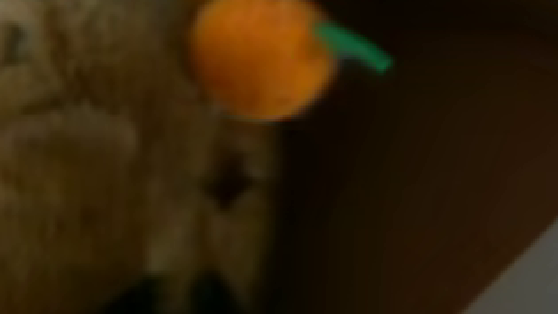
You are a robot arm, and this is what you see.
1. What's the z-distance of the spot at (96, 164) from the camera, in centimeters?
8.4 cm
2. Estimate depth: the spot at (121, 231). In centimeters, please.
8.5 cm
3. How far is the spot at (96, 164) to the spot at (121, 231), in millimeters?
11 mm
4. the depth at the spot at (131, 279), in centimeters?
8.6 cm
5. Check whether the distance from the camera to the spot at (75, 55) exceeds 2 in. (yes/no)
yes
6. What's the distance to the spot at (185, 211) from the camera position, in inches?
3.7 in
